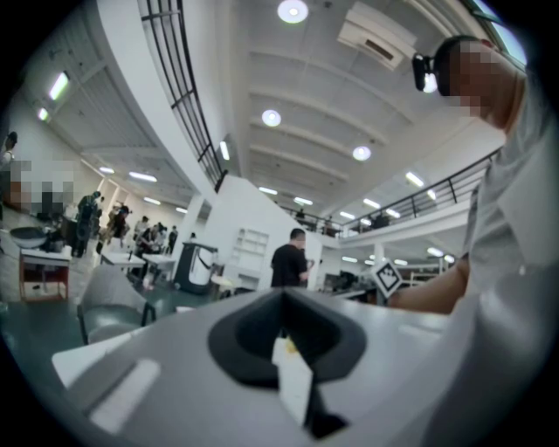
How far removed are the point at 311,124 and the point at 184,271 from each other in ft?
20.800

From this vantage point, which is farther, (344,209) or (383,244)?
(344,209)

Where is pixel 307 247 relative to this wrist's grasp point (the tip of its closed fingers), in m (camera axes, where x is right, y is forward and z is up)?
(0.889, 4.349, -0.779)

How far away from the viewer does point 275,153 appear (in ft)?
20.156

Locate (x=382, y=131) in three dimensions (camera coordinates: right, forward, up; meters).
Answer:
(3.952, 3.756, 3.618)

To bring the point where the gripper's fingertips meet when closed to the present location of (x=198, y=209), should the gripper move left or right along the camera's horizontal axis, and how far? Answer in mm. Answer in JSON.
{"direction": "left", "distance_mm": 2266}

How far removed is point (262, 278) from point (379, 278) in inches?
156.89

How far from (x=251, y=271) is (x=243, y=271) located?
21.1cm

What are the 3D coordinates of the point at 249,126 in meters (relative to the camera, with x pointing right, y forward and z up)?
(-1.376, 4.864, 4.238)

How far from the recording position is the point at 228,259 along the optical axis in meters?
3.739

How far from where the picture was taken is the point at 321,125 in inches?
173.50

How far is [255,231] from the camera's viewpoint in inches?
161.06

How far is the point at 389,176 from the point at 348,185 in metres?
2.580

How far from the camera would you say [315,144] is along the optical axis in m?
5.317

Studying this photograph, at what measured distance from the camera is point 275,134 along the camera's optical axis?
5263 millimetres

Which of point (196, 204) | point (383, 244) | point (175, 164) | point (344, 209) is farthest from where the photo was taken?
point (344, 209)

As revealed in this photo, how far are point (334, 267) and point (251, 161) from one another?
25.678 feet

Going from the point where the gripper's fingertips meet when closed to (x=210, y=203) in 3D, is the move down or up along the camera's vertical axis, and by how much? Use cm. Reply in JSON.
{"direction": "up", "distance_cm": 68.1}

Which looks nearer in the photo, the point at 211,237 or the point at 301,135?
the point at 211,237

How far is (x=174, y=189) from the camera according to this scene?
3.701 meters

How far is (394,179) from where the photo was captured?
5.077 metres

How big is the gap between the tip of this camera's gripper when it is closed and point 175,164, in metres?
2.993

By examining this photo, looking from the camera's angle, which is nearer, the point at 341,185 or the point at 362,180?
the point at 362,180

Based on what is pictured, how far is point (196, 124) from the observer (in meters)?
2.188

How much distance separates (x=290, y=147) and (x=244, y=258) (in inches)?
211.56

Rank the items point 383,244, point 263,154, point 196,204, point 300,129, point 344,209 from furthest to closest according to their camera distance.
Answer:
point 344,209 → point 263,154 → point 300,129 → point 383,244 → point 196,204

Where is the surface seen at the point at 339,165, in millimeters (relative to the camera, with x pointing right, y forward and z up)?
(3000, 6139, 3004)
